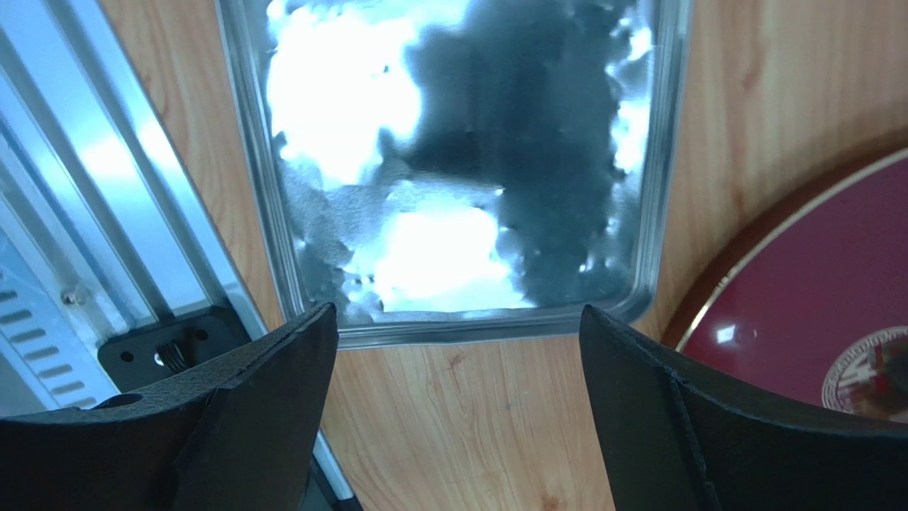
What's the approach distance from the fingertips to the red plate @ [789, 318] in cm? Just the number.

5.9

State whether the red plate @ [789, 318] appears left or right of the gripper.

right

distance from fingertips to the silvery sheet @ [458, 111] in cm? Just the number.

10.2

